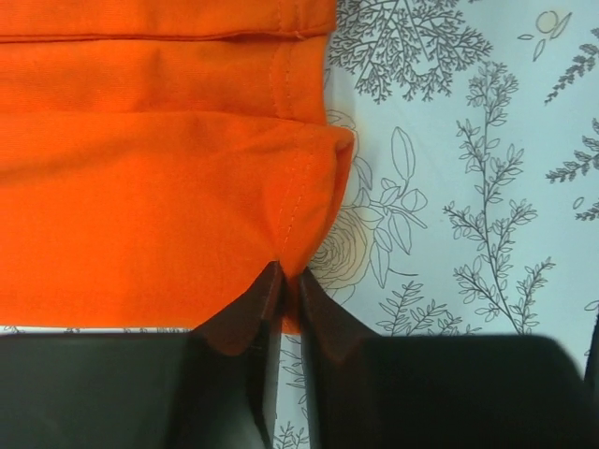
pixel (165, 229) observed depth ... 14.7 cm.
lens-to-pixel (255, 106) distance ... 13.7 cm.
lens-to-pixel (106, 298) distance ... 15.3 cm.
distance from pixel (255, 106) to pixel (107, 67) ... 5.7 cm.
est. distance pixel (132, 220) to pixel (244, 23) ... 8.6 cm.
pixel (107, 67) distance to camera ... 13.5 cm.
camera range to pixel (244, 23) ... 13.1 cm.
